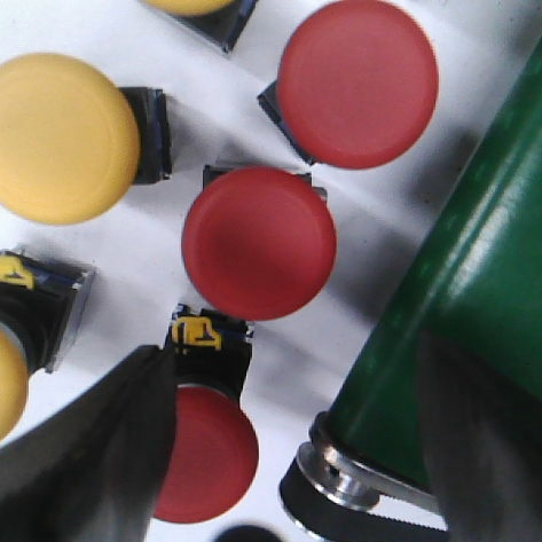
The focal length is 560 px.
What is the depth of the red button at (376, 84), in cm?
12.9
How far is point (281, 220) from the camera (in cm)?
13.6
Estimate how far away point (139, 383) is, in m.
0.10
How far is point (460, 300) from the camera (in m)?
0.15
